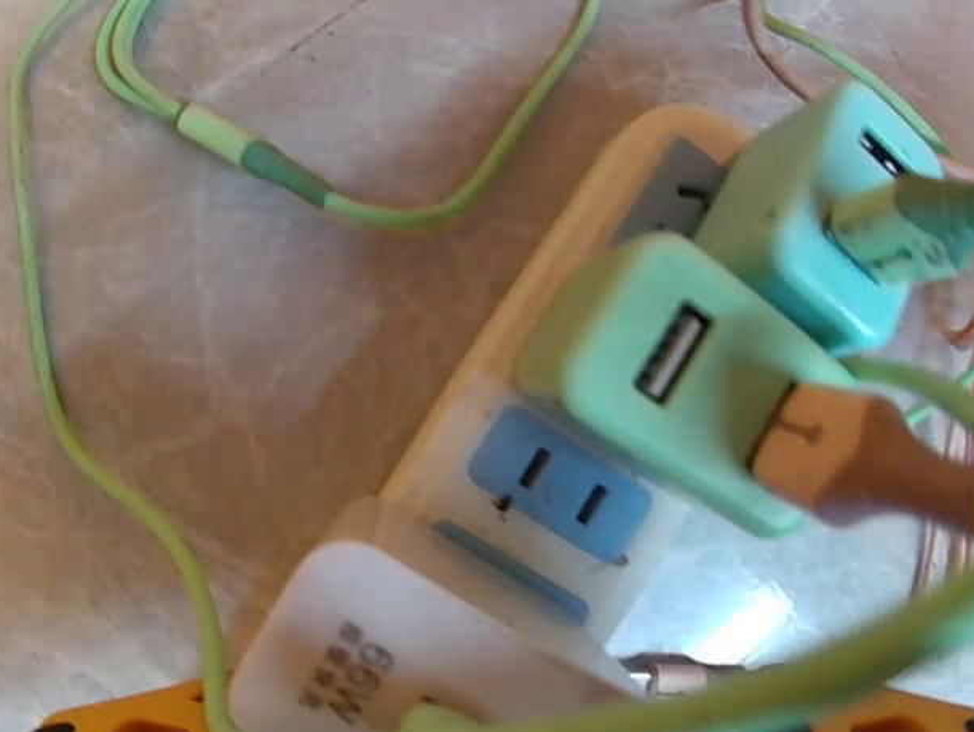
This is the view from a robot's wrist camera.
Is 5.8 centimetres more than the distance from the fingertips to the empty blue socket seen at [561, 481]? yep
I want to touch the teal plug seen at [799, 208]. How should I move, in my own frame? Estimate: 3.7 centimetres right, 6.4 centimetres up and 2.7 centimetres forward.
sideways offset the green plug seen at [663, 365] vs gripper Just about 1.6 centimetres right.
Which way should I jog the tool to line it up with the white power strip seen at [443, 486], left or right? Going by the photo, left.
Measured only along the gripper's pointing direction, how far away from the fingertips is the green plug seen at [663, 365]? Close to 1.3 centimetres.
How much approach distance remains between the fingertips and the white power strip seen at [443, 486]? Still 3.6 centimetres.
Vertically, in the gripper's view, how far is the white power strip seen at [443, 486] from the jaws' center line? Estimate: 1.0 centimetres up.
